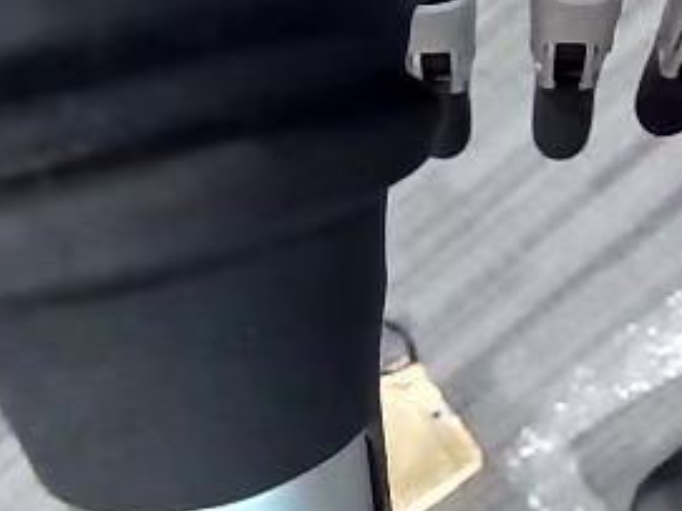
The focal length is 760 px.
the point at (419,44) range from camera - 14.5 cm
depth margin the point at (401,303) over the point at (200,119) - 56.6 cm
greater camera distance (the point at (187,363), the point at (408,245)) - the point at (408,245)
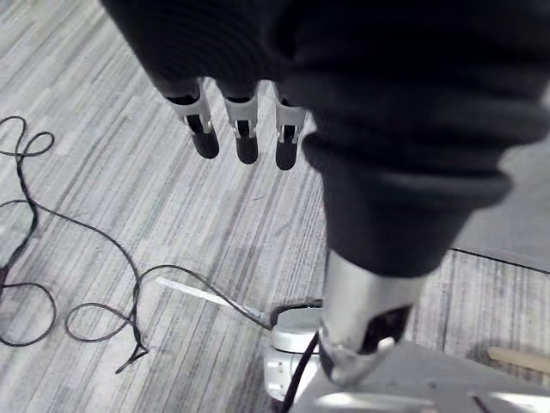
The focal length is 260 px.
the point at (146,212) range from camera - 66.9 cm
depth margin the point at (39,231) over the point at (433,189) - 57.5 cm
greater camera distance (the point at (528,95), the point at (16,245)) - the point at (16,245)
